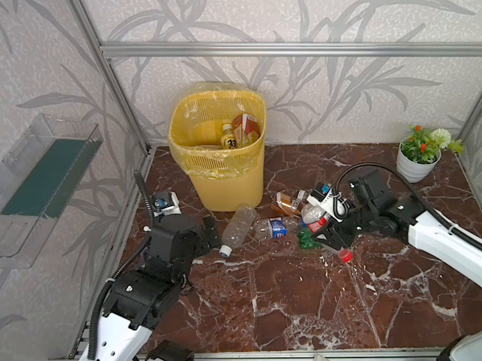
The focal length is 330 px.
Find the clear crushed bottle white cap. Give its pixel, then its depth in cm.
(239, 228), 95.1 cm
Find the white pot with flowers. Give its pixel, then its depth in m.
(418, 153), 1.052 m
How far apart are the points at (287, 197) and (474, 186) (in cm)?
67.9
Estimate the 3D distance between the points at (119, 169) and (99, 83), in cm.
28.2
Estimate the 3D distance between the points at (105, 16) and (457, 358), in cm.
116.1
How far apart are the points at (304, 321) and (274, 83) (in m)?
0.714
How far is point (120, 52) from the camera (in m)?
0.948
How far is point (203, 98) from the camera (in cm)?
96.4
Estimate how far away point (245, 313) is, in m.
0.847
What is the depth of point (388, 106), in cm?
115.3
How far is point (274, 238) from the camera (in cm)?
97.0
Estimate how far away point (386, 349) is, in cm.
80.0
